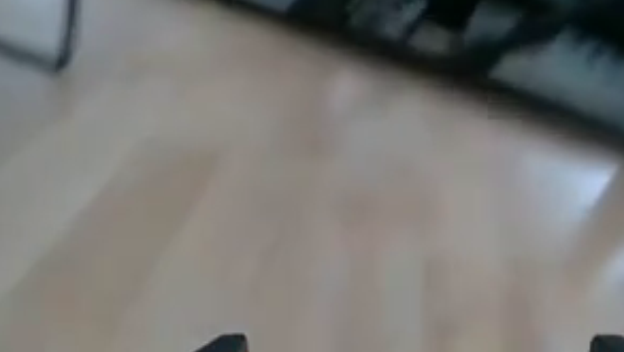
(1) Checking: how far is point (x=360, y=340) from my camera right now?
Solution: Roughly 32.7 cm from the viewpoint.
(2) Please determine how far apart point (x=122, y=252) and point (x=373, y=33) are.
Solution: roughly 43.2 cm
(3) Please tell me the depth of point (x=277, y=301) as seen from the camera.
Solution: Close to 33.5 cm.
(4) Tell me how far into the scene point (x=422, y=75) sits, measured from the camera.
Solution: Roughly 69.9 cm from the viewpoint.
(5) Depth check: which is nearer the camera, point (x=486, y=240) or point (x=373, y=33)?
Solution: Point (x=486, y=240) is nearer the lens.
